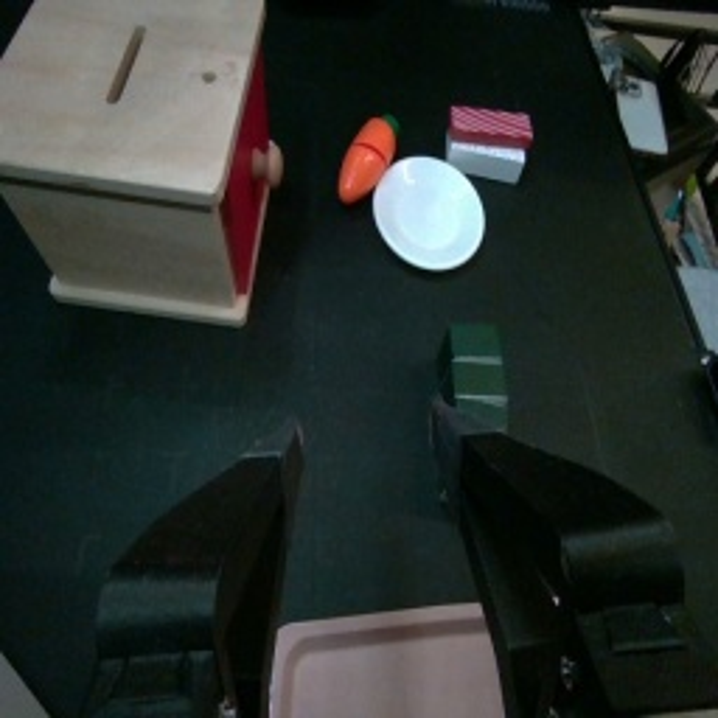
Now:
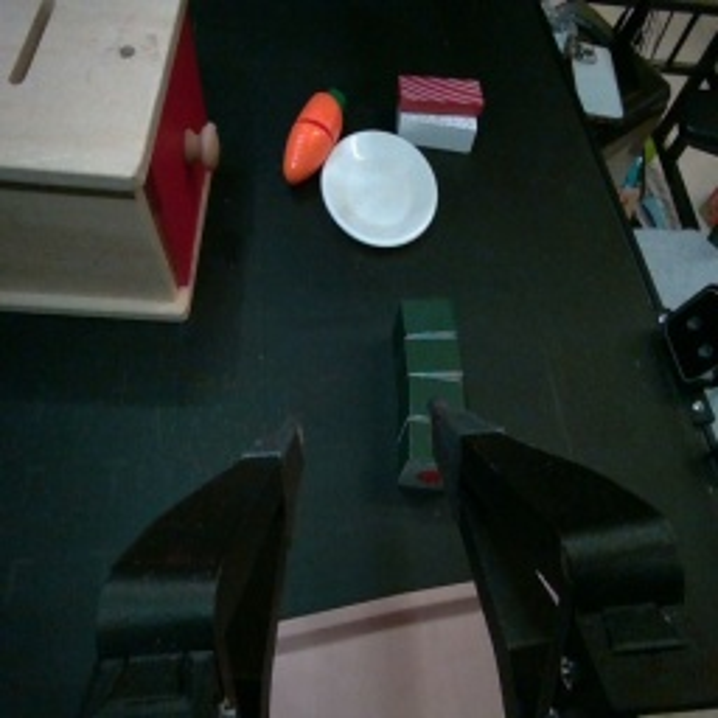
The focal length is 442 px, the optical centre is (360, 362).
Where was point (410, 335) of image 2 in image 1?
[458, 358]
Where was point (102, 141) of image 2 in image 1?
[185, 159]
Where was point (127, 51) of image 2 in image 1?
[209, 77]
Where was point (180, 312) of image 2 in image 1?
[239, 318]
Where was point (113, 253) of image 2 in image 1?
[184, 260]
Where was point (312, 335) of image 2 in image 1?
[361, 349]
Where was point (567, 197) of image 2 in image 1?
[613, 233]
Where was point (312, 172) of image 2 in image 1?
[365, 193]
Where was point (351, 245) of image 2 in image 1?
[400, 266]
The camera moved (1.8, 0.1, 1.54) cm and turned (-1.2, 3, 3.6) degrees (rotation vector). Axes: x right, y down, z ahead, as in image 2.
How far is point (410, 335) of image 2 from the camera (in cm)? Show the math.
In image 1: (458, 358)
Lens distortion: small
Corrected for the turn = (458, 358) rotated by (1.2, -3, -3.6) degrees = (433, 343)
Disparity in x = 433 - 410 = 23 px
Pixels from centre = 433 - 360 = 73 px
Depth = (focal length * move right - pixels from centre * move ahead) / disparity = (442 * 1.8 - 73 * 1.54) / 23 = (795.6 - 112.42) / 23 = 683.18 / 23 = 29.7 cm
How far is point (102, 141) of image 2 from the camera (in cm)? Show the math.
In image 1: (185, 159)
Lens distortion: small, but non-square pixels can throw off triangulation
Depth ≈ 24.3 cm
